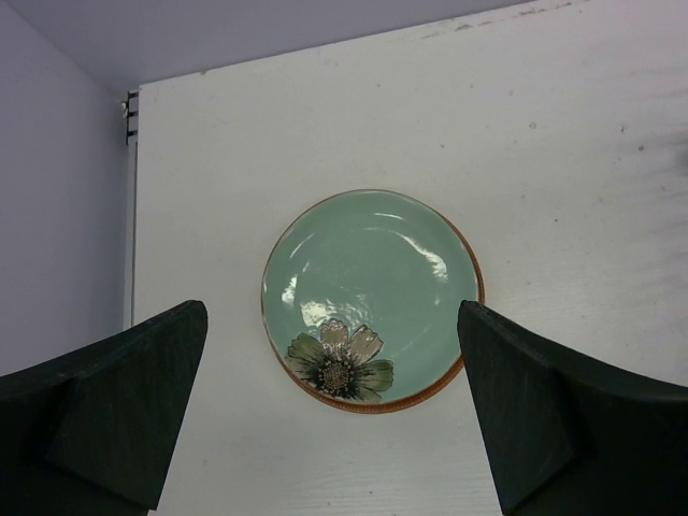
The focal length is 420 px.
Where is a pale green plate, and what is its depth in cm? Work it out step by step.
Position in the image: (369, 278)
Edges: (334, 406), (403, 195)
Size in the image = √((403 - 334)² + (406 - 195)²) = 222 px
True size ≈ 20.0 cm
Distance = focal length · true size / size in the image = 420 · 20.0 / 222 = 37.8 cm
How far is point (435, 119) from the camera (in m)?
0.46
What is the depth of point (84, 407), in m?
0.08
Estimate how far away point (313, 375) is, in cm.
37.5
